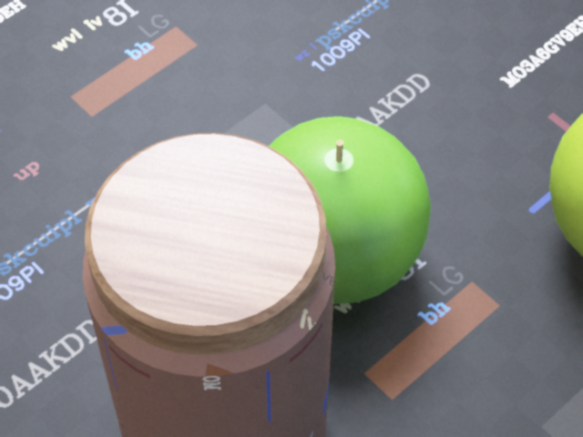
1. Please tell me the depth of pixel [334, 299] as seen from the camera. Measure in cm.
48.2
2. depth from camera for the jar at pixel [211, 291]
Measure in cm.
35.2
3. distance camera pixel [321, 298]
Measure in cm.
37.2
